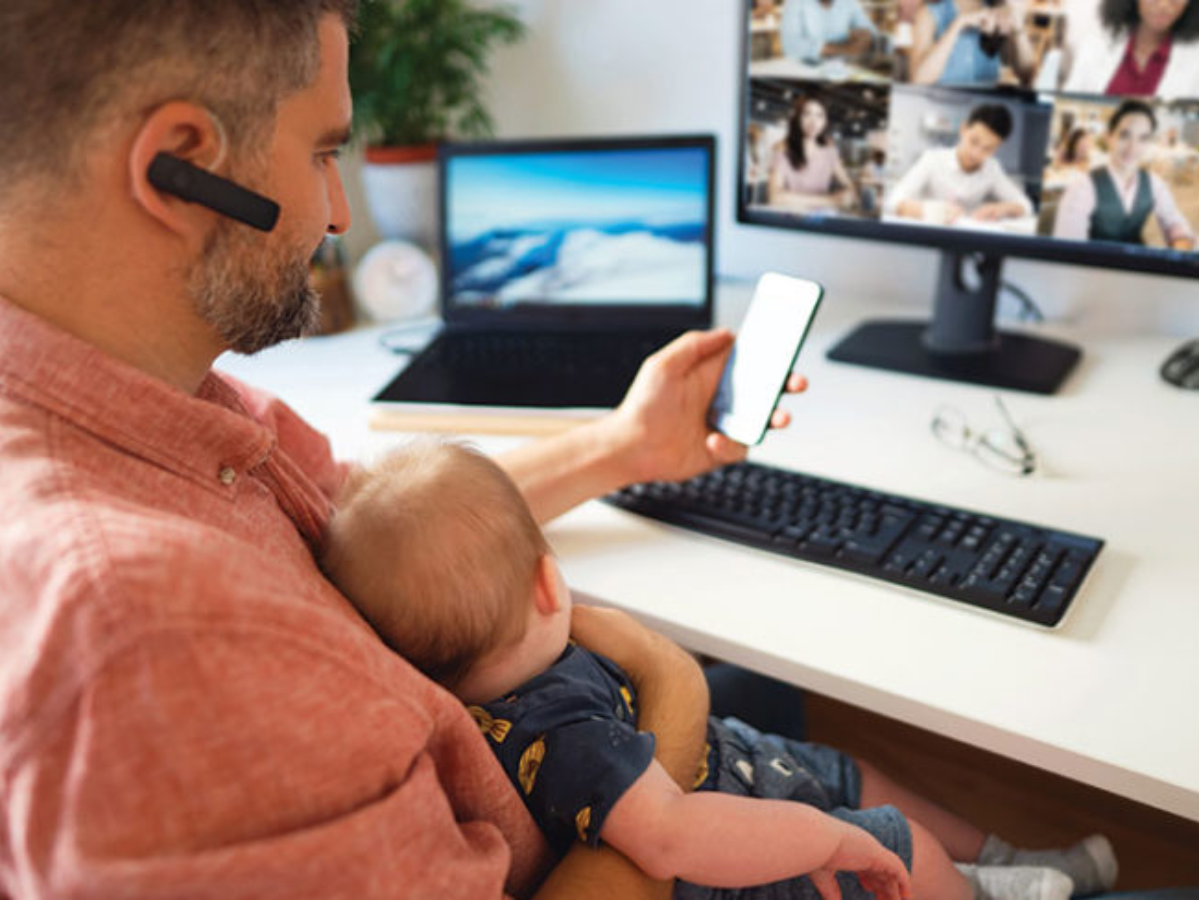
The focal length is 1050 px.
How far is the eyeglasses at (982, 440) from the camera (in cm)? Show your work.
Edges: (932, 414), (1039, 465)
Actual size ≈ 13.6 cm
Apparent size = √((1039 - 932)² + (465 - 414)²) = 119 px
Depth = focal length · actual size / apparent size = 1050 · 13.6 / 119 = 120.0 cm
